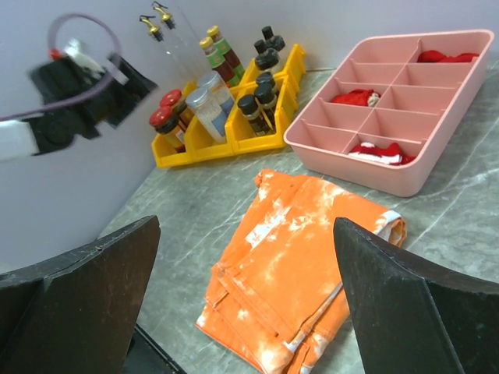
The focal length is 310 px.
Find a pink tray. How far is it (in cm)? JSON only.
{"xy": [425, 100], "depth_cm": 50.7}
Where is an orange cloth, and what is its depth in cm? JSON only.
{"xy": [276, 309], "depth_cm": 41.0}
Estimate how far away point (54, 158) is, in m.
0.728
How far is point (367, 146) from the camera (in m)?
0.481
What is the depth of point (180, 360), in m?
0.466
